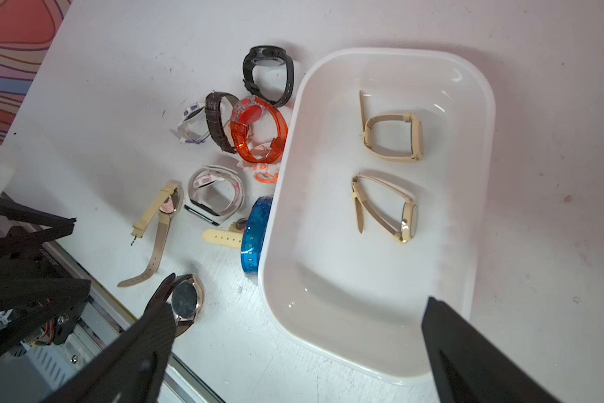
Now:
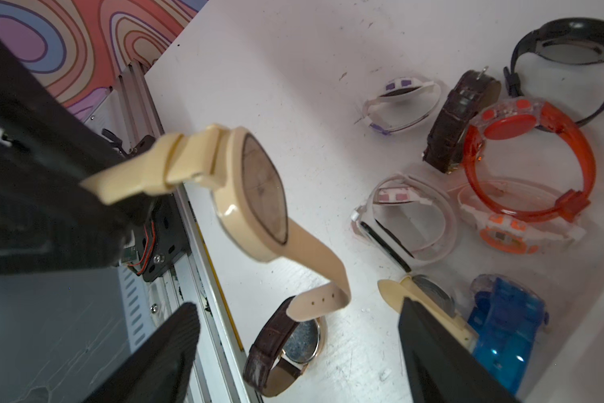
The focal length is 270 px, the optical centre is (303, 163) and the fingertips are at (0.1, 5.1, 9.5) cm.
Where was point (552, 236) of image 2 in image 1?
[278, 164]
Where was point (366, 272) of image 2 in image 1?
[196, 232]
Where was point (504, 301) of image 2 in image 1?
[255, 209]
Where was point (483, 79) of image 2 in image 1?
[217, 96]
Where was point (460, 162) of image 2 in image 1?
[235, 144]
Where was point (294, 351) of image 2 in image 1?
[185, 311]
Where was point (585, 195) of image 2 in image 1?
[282, 137]
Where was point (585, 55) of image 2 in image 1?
[274, 62]
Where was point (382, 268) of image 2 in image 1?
[204, 228]
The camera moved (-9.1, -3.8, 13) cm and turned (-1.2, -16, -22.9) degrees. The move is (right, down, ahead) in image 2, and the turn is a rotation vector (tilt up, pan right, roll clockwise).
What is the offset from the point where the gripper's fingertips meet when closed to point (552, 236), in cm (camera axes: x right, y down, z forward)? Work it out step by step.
Same point in image 1: (278, 164)
Lens distortion: small
With the camera's turn undone = (278, 164) rotated by (1.2, 16, 22.9) degrees = (355, 164)
Parallax in x = 355 - 552 = -197 px
Pixels from centre = 355 - 303 = 52 px
Depth = (focal length * move right - pixels from centre * move ahead) / parallax = (270 * (-9.1) - 52 * 13) / (-197) = (-2457 - 676) / (-197) = -3133 / (-197) = 15.9 cm
Right of the camera: about 14.8 cm
Down from the camera: about 4.0 cm
From the fingertips = (right, down, depth) - fingertips = (14.8, 4.0, 15.9) - (0.1, 5.1, 9.5) = (14.7, -1.1, 6.4) cm
If I closed now, would that point be between the fingertips? no
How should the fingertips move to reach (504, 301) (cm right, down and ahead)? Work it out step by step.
Same point in image 1: (255, 209)
Lens distortion: small
With the camera's turn undone = (255, 209) rotated by (1.2, 16, 22.9) degrees = (316, 195)
Parallax in x = 316 - 504 = -188 px
Pixels from centre = 316 - 303 = 13 px
Depth = (focal length * move right - pixels from centre * move ahead) / parallax = (270 * (-9.1) - 13 * 13) / (-188) = (-2457 - 169) / (-188) = -2626 / (-188) = 14.0 cm
Right of the camera: about 10.5 cm
Down from the camera: about 6.7 cm
From the fingertips = (right, down, depth) - fingertips = (10.5, 6.7, 14.0) - (0.1, 5.1, 9.5) = (10.4, 1.6, 4.5) cm
If I closed now, would that point be between the fingertips? no
